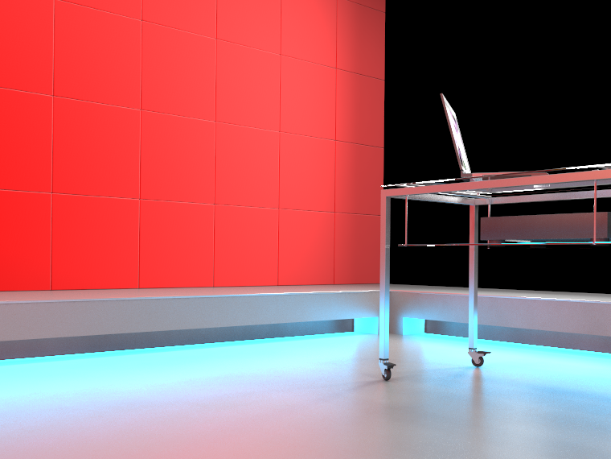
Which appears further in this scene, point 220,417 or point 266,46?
point 266,46

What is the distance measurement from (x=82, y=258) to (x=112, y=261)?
18cm

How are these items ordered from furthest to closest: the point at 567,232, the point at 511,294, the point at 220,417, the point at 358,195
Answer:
the point at 358,195 > the point at 511,294 > the point at 567,232 > the point at 220,417

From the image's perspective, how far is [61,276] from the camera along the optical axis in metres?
3.67

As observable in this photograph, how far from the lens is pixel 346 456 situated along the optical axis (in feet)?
5.02

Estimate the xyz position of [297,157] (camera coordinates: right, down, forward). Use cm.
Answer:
(-6, -48, 475)

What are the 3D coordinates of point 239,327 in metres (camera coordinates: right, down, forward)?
(-0.34, 0.51, 3.67)

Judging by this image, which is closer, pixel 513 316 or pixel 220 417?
pixel 220 417

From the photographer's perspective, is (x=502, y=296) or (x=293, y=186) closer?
(x=502, y=296)

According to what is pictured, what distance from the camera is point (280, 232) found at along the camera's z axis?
464cm

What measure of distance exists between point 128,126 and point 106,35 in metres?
0.50

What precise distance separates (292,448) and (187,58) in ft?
10.1

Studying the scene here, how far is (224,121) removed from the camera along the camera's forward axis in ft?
14.3

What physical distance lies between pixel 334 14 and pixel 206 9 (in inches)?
42.1

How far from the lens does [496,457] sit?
1.54 m

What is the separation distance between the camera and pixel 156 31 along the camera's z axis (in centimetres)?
408

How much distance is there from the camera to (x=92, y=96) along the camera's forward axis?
150 inches

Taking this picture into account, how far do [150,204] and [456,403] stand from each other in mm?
2403

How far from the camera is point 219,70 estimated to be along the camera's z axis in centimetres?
436

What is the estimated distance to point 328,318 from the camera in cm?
381

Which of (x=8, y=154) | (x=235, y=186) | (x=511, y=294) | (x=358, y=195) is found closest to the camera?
(x=8, y=154)

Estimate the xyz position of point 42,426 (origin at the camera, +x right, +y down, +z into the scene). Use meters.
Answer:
(-0.66, 0.49, 1.75)

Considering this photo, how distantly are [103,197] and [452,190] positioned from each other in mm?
2175
